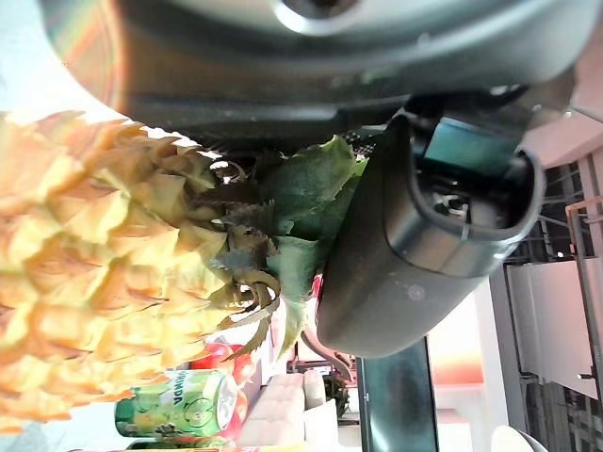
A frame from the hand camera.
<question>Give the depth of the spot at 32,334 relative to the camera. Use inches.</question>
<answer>3.0 inches</answer>
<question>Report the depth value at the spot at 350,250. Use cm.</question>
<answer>7.2 centimetres</answer>
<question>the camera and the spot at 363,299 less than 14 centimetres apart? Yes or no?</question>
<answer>yes</answer>
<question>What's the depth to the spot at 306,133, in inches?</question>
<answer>2.5 inches</answer>
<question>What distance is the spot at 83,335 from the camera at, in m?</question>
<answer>0.083 metres</answer>
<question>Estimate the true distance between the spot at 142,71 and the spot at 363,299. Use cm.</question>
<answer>6.7 centimetres</answer>
